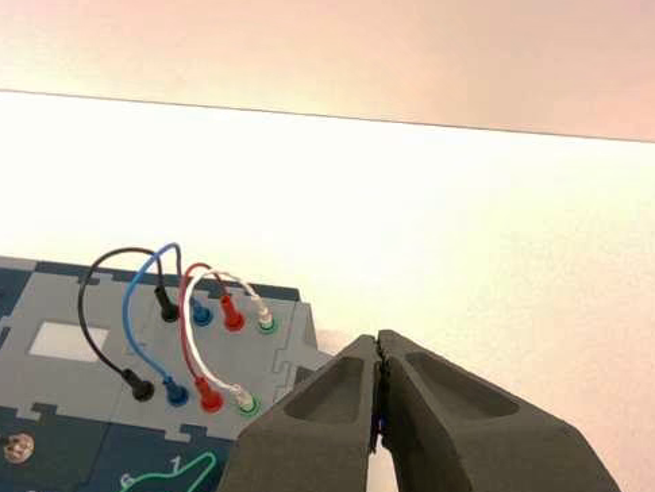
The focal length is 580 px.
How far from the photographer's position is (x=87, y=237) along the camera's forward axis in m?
0.548

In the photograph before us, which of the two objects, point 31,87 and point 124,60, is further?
point 31,87

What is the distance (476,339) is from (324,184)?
213mm

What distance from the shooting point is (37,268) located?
1.393ft

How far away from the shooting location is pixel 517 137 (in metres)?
0.591

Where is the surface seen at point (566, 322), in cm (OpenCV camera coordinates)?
(19.7, 6.3, 46.5)

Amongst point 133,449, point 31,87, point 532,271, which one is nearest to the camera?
point 133,449

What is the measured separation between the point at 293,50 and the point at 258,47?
0.116 feet

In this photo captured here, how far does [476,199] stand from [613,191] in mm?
132

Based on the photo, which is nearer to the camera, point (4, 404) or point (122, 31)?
point (4, 404)

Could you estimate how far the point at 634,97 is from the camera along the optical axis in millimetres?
546

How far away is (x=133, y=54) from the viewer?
0.609 metres

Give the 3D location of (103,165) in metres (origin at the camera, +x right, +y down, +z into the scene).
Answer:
(-0.231, -0.083, 0.600)

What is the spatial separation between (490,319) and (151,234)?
31.8 cm

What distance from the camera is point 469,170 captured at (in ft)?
1.858

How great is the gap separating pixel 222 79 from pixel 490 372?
40.3cm

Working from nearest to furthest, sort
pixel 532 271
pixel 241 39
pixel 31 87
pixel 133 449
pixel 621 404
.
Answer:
pixel 133 449, pixel 621 404, pixel 532 271, pixel 241 39, pixel 31 87

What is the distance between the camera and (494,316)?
0.472 metres

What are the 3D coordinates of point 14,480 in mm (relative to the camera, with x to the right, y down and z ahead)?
(-184, 138, 337)

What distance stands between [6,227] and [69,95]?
0.194 meters

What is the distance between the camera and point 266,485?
0.234 ft

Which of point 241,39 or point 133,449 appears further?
point 241,39

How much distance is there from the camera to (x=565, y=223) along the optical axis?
0.523 metres
